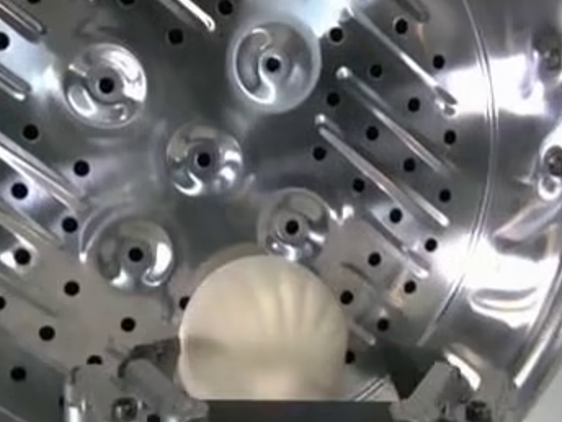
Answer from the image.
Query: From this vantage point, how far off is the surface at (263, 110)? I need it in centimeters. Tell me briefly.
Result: 24.2 centimetres, roughly.
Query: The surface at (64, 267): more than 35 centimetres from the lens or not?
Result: no
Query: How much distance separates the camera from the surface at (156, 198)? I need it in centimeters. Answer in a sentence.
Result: The camera is 23.5 centimetres from the surface at (156, 198).
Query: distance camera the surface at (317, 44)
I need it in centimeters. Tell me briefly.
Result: Roughly 24.3 centimetres from the viewpoint.
